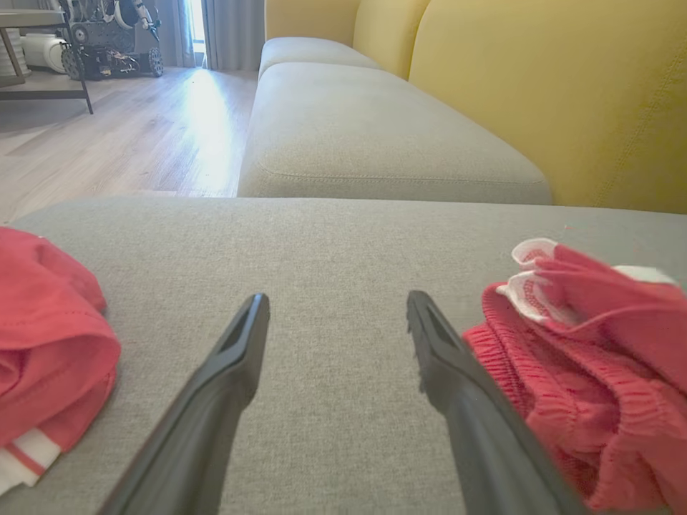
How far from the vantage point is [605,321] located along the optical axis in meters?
0.148

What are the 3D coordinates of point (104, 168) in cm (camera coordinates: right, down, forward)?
(-90.2, -33.7, 129.4)

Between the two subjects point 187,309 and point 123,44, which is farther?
point 123,44

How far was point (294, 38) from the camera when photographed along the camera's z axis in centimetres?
231.0

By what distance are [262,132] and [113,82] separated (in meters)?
2.571

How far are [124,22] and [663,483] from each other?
357.1 centimetres

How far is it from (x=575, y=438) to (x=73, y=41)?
3315 mm

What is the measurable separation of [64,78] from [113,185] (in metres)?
2.101

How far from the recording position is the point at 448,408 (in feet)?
0.259

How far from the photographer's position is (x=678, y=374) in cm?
12.9

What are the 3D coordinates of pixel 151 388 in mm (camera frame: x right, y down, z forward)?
(-102, 70, 179)

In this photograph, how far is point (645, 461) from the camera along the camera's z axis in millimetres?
132

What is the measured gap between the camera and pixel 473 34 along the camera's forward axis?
1.003 m

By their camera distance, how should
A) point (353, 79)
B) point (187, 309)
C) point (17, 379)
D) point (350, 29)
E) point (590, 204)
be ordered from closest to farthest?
point (17, 379) < point (187, 309) < point (590, 204) < point (353, 79) < point (350, 29)

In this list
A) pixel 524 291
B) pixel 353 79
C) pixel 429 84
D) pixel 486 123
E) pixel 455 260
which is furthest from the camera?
pixel 429 84

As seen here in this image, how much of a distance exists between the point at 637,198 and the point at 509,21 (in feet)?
1.749

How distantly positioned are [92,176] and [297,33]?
189.4cm

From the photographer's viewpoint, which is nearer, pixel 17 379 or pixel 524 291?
pixel 17 379

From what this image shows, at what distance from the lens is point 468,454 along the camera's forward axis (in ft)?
0.218

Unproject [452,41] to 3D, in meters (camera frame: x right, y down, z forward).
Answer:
(0.342, -0.677, 1.114)

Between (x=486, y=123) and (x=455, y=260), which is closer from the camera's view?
(x=455, y=260)

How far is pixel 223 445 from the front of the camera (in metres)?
0.067

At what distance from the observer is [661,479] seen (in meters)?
0.130
